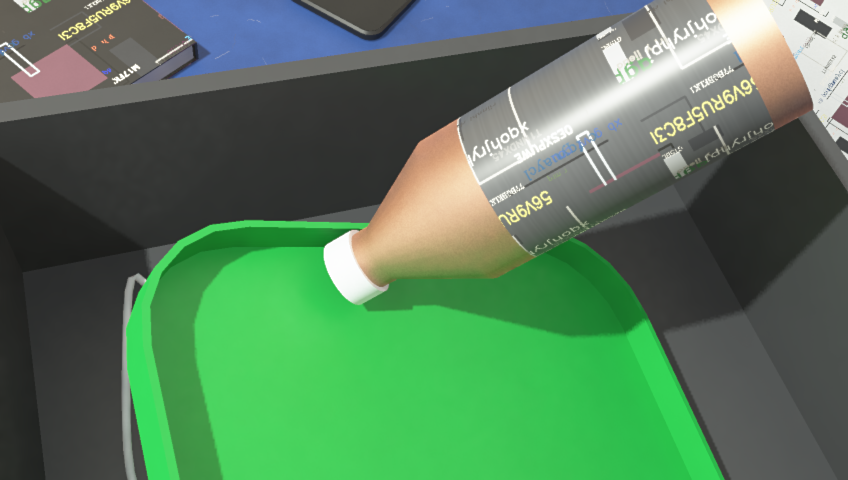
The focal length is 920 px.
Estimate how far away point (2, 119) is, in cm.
39.2
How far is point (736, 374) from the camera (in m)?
0.504
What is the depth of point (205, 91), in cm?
41.4
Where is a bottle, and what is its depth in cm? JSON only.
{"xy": [578, 144], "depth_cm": 33.5}
